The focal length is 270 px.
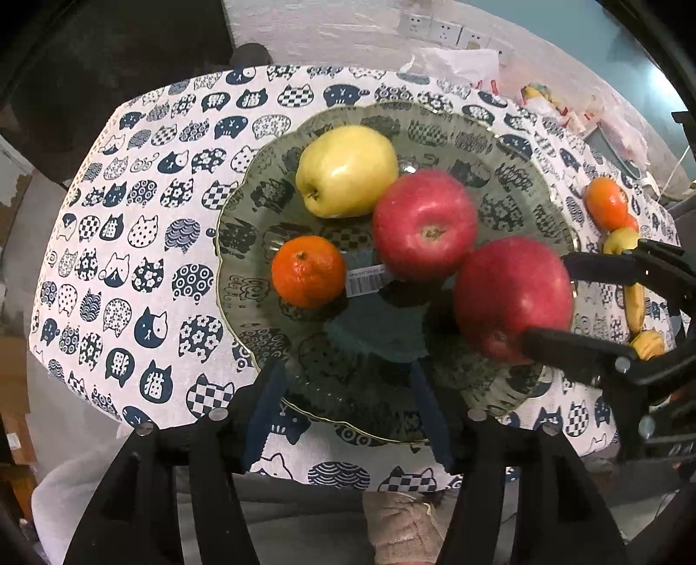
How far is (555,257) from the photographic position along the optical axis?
0.104 meters

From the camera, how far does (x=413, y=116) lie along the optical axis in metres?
0.189

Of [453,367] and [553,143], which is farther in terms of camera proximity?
[553,143]

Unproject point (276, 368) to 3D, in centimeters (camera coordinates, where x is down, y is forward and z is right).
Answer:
(3.2, 10.7, -2.9)

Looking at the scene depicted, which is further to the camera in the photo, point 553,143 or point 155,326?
point 553,143

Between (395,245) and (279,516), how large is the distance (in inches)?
19.34

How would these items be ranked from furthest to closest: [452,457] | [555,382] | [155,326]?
[155,326] > [555,382] > [452,457]

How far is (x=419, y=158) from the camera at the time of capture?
0.220 metres

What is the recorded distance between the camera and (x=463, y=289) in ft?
0.439

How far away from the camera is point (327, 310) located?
0.620 ft

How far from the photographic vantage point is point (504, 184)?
0.654 feet

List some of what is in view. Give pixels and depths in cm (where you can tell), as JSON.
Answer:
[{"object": "green glass plate", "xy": [513, 174]}, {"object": "yellow apple", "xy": [346, 172], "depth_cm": 15.9}, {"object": "bigger red apple", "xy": [513, 300], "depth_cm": 10.5}, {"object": "cat-print tablecloth", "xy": [131, 261], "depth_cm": 19.6}, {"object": "orange", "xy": [309, 272], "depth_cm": 15.2}]

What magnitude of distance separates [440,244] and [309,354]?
0.110 meters

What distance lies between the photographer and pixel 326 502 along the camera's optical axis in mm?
346

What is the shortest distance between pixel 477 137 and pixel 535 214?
0.083m

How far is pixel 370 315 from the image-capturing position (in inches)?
7.37

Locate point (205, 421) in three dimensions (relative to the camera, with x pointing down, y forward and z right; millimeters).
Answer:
(41, 70, -45)

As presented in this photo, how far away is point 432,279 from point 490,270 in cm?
4.1
